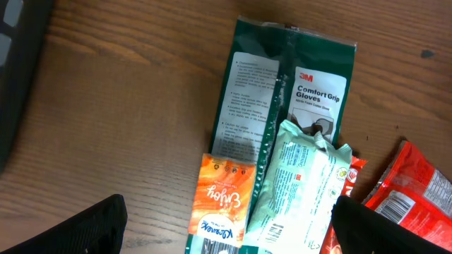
Q1. How long is the orange tissue packet located at 223,193, as best you can tell, in cm? Use a full sentence.
A1. The estimate for the length of the orange tissue packet located at 223,193 is 7.2 centimeters.

Q2. Find the depth of the orange tissue packet located at 223,193. (Unit: cm) Use a full sentence.
A2. The orange tissue packet located at 223,193 lies at roughly 20.2 centimeters from the camera.

Q3. Could you tell me the width of the orange tissue packet located at 223,193, in cm? Use a full sentence.
A3. Side to side, the width of the orange tissue packet located at 223,193 is about 4.9 centimeters.

Q4. Could you tell me how far apart the orange tissue packet located at 223,193 and the pale green wipes packet located at 308,168 really are, in cm? Use a full sentence.
A4. From the orange tissue packet located at 223,193 to the pale green wipes packet located at 308,168 it is 8.1 centimeters.

